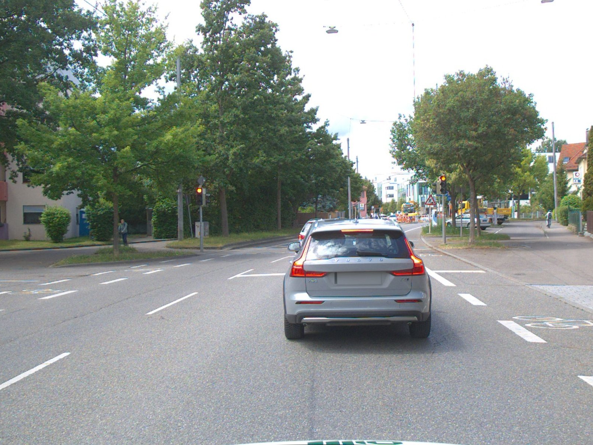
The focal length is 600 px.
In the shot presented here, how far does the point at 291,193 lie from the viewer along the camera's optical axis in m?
55.8

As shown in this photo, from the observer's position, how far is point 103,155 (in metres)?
26.6

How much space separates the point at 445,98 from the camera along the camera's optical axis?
24.9 metres

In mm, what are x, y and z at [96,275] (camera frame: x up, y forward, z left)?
(-1637, 19857, 6520)

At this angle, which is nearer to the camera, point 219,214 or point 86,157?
point 86,157

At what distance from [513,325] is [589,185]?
1439 inches

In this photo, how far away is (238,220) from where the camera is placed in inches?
2073

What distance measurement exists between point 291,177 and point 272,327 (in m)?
44.5

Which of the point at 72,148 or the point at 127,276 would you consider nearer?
the point at 127,276

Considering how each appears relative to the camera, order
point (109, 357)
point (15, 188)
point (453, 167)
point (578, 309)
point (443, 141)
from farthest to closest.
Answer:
point (15, 188) > point (453, 167) > point (443, 141) > point (578, 309) > point (109, 357)

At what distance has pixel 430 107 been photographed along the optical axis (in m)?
25.6

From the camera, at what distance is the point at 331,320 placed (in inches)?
269

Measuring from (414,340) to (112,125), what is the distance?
64.8ft

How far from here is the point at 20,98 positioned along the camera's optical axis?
2671 centimetres

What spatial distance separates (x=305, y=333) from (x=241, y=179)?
37463 millimetres

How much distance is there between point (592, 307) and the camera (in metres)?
9.88

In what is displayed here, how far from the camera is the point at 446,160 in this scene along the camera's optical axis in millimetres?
28088

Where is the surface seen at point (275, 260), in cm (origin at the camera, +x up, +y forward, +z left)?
(-140, 2324, 82)

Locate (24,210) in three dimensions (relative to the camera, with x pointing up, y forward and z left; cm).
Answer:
(77, 4229, 1881)

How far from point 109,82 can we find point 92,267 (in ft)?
23.1

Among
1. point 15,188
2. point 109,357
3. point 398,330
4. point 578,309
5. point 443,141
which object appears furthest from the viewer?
point 15,188

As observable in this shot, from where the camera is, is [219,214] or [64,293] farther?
[219,214]

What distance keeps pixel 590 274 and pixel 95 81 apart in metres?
22.7
